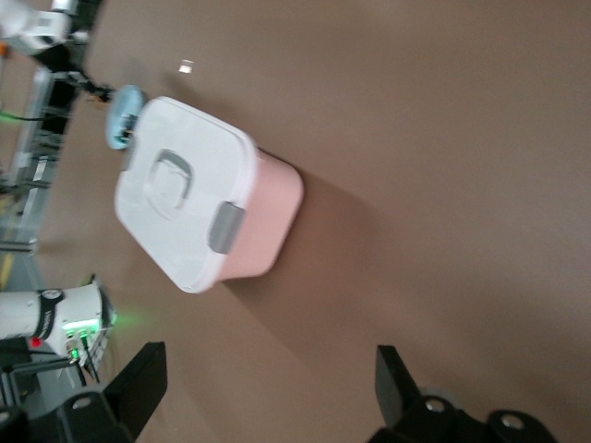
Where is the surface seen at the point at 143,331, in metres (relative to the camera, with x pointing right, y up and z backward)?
(-0.358, -0.253, -0.825)

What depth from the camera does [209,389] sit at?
659 millimetres

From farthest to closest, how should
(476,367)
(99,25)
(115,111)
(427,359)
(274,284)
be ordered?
(99,25) > (115,111) > (274,284) > (427,359) > (476,367)

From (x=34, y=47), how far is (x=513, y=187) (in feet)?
3.057

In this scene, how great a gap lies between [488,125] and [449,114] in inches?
1.98

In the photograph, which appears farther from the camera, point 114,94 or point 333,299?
point 114,94

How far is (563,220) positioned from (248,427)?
53.8 centimetres

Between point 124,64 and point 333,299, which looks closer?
point 333,299

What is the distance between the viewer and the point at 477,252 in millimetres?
403

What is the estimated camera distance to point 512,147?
39.4 centimetres

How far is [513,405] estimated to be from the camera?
14.35 inches

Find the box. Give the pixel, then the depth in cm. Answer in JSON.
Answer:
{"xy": [186, 204], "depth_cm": 51.3}

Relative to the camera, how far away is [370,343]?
470mm

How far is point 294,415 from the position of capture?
20.95 inches

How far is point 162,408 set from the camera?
742 millimetres

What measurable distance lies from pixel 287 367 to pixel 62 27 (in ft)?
2.711

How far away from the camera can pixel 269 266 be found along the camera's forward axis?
0.573 m

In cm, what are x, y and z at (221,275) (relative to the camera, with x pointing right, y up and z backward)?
(-10.6, -7.2, -49.3)
